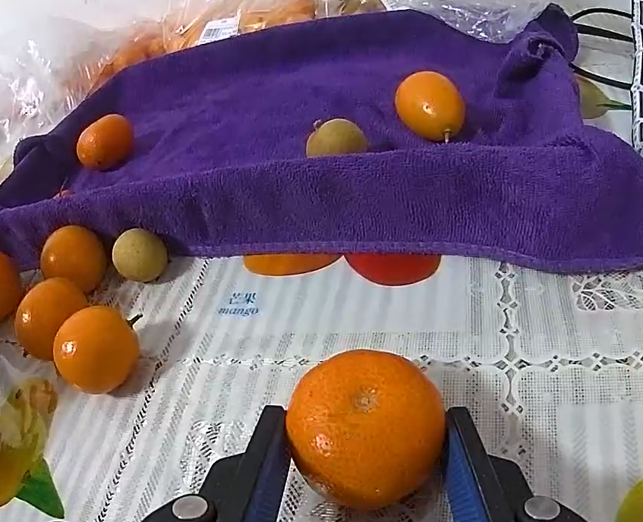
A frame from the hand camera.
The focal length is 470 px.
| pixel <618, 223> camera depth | 13.5 cm. |
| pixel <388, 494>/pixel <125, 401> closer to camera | Pixel <388, 494>. |
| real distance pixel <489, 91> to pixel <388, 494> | 21.9 cm. |
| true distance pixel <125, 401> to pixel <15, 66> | 42.7 cm. |
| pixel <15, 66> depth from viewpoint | 38.4 cm. |
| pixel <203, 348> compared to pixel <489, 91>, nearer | Pixel <203, 348>. |
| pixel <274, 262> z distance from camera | 18.9 cm. |
